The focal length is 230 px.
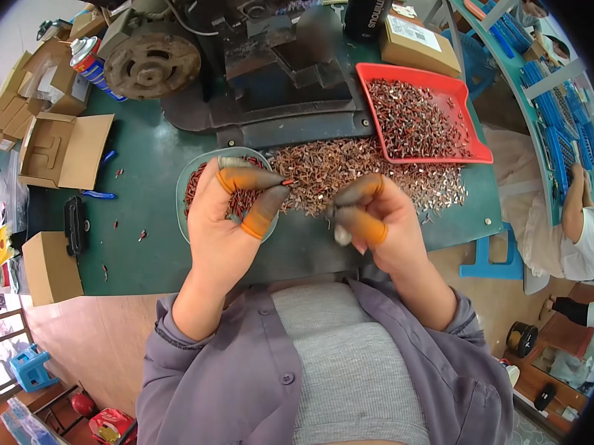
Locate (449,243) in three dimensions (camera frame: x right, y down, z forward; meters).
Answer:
(0.250, 0.030, 0.313)

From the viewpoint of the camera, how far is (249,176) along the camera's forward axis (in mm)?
173

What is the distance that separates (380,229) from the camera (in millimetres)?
187

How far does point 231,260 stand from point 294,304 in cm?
13.0

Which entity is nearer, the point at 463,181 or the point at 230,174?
the point at 230,174

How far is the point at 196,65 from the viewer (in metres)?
0.22

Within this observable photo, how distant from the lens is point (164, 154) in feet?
0.99

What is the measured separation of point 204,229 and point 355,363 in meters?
0.17

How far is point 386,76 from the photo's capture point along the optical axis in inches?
12.05

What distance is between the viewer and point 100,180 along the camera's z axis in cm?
29.3

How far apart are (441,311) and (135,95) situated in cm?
50.5

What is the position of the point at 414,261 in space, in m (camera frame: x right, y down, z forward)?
(0.119, 0.037, 0.206)

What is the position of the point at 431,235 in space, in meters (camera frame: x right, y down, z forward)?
(0.211, 0.017, 0.313)

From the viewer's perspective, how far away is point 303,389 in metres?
0.15

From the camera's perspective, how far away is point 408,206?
0.670 feet

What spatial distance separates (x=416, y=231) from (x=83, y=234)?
519 mm

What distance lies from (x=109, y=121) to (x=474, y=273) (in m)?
1.63

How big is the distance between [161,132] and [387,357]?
425 millimetres

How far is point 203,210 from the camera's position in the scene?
17.0 centimetres

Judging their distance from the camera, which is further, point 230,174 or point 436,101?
point 436,101
